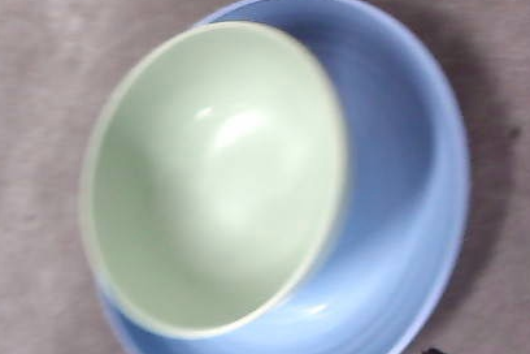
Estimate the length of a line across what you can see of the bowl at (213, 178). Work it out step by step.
True size ≈ 14.1 cm
Edges: (123, 313), (302, 44)
Size in pixels = sqrt((302 - 123)^2 + (313 - 44)^2) = 323 px
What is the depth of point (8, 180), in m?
0.422
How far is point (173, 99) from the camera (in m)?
0.292
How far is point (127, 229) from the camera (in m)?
0.298
